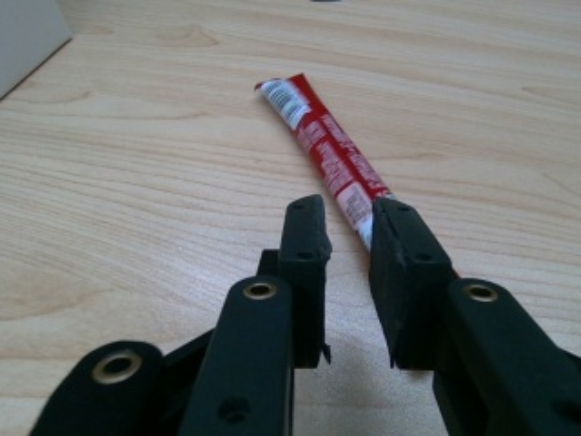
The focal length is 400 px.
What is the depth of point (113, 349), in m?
0.061
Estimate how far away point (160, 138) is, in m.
0.183
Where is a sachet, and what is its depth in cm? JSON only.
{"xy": [322, 148], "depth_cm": 16.0}
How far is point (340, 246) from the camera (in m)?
0.148
